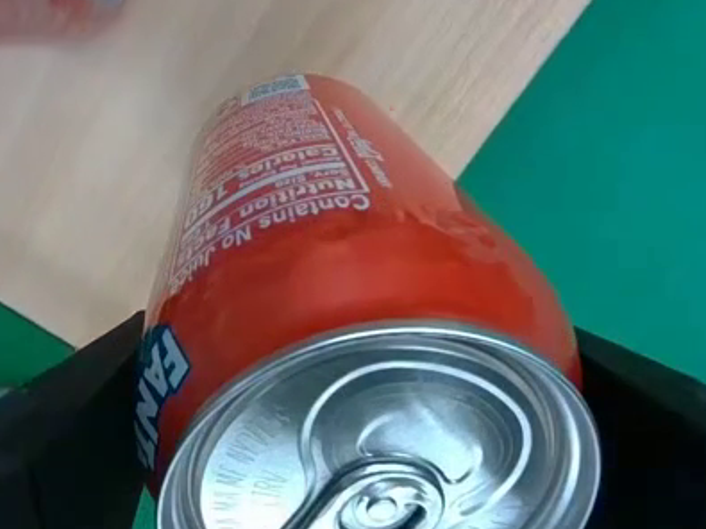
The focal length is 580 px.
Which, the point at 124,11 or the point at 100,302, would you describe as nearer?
the point at 124,11

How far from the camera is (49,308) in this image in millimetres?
223

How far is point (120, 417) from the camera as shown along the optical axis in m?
0.078

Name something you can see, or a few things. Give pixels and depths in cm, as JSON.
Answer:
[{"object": "red can", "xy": [347, 265], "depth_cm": 6.7}]

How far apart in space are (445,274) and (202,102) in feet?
0.497

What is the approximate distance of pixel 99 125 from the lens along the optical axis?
7.77 inches

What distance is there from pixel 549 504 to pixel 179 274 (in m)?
0.058

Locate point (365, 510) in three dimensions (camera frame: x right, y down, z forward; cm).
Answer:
(0.1, 3.0, 7.4)

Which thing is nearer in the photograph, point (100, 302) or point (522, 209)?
point (100, 302)

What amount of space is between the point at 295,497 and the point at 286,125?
0.063 meters

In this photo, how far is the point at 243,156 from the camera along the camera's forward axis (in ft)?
0.315

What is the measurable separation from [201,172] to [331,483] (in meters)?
0.064

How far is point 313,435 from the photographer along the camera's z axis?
6.9cm

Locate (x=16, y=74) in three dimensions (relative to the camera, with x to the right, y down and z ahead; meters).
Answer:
(-0.118, -0.067, 0.190)

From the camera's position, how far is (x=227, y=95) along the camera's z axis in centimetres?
19.3

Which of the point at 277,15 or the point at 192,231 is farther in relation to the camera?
the point at 277,15

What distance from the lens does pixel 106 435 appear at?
0.241 ft

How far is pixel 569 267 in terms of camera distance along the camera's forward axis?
0.262 meters
